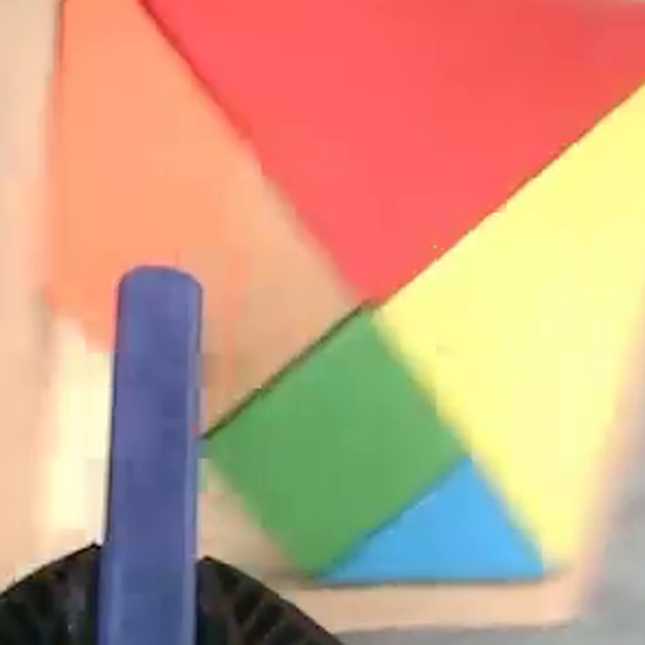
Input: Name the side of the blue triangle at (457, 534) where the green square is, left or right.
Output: left
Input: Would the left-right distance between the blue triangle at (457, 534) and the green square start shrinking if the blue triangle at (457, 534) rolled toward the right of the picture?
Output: no
